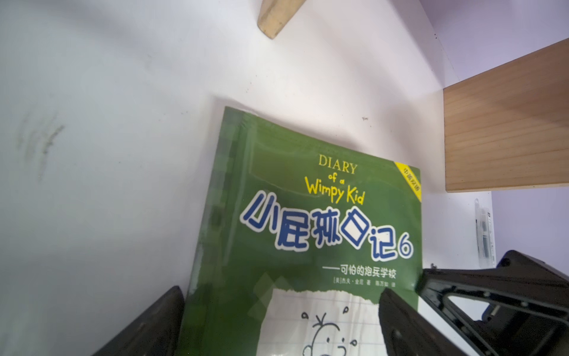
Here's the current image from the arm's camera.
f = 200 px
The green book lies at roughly 112 millimetres from the camera.
